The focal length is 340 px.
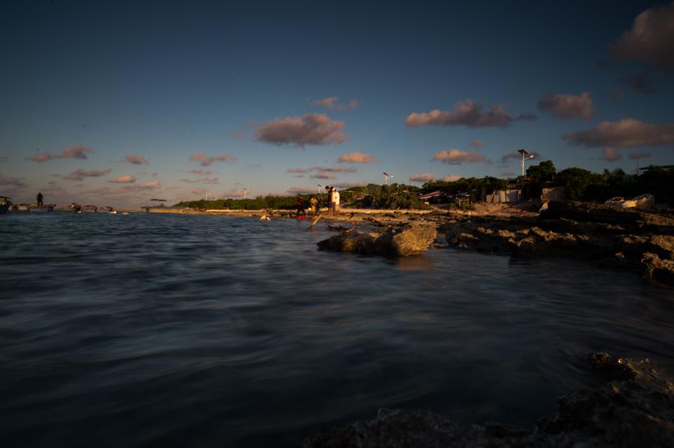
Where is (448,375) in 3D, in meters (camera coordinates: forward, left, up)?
(2.88, -0.94, -1.28)

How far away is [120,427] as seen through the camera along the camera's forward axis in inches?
87.0

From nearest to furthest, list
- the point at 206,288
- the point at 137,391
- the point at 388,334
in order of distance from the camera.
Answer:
the point at 137,391
the point at 388,334
the point at 206,288

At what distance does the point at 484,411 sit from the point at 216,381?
2.05m

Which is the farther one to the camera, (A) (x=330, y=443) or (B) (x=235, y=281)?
(B) (x=235, y=281)

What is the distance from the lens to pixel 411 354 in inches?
131

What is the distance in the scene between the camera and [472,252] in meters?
12.0

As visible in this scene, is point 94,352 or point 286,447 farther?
point 94,352

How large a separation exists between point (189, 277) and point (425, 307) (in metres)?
5.45

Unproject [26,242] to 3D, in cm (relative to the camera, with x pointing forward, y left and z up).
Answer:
(1460, 1327, -80)

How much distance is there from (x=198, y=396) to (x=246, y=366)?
1.89 feet

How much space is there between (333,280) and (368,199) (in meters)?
57.3

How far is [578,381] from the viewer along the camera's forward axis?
2.71 metres

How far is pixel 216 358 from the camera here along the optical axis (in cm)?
329

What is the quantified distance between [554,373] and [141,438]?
3120 mm

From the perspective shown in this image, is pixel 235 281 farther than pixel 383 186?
No

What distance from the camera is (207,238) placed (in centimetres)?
1997

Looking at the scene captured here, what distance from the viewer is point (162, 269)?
8.89m

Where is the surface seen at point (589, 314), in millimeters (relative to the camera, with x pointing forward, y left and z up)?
(4840, -3571, -1284)

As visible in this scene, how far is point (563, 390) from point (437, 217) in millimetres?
29001

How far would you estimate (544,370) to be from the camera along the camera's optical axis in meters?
2.92

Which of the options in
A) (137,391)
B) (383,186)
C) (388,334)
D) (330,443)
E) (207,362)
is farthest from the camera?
(383,186)

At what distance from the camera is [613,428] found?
1347 mm
